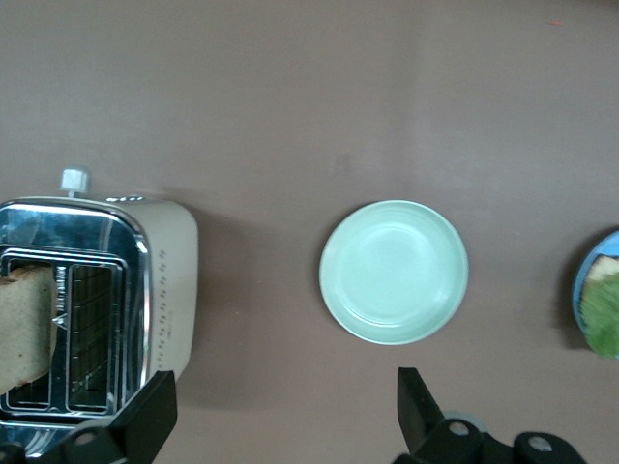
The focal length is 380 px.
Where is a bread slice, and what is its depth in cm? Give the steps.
Position in the image: (24, 324)
Edges: (28, 265), (28, 382)
Size in the image = 382 − 265 = 117 px
Real size ≈ 10.6 cm
Distance from the camera = focal length × real size / size in the image = 380 × 10.6 / 117 = 34.4 cm
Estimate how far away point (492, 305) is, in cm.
54.3
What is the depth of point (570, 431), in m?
0.573
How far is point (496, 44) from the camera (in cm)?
49.9
